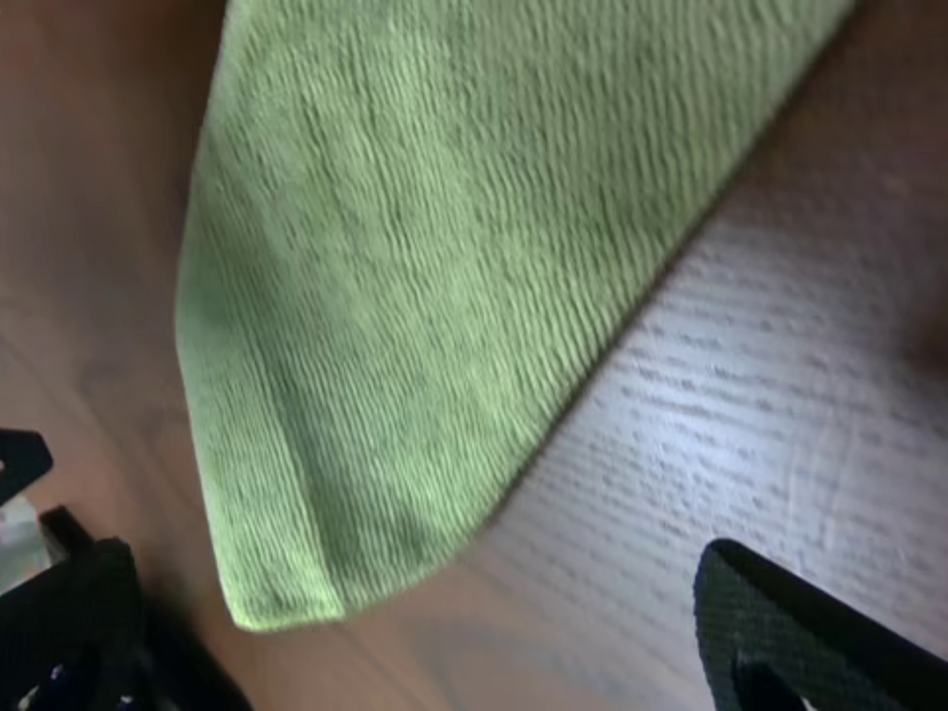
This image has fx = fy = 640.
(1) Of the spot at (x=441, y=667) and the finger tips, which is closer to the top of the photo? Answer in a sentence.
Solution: The finger tips are nearer the top of the photo than the spot at (x=441, y=667).
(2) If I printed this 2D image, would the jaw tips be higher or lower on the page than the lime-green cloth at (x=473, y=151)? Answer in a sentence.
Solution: In the 2D image, the jaw tips appear lower than the lime-green cloth at (x=473, y=151).
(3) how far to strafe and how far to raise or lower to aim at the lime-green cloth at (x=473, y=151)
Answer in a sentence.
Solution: Correction is 1.2 cm right and 5.6 cm up.
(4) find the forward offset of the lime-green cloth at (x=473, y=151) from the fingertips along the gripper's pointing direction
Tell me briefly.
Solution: Something like 5.0 cm.
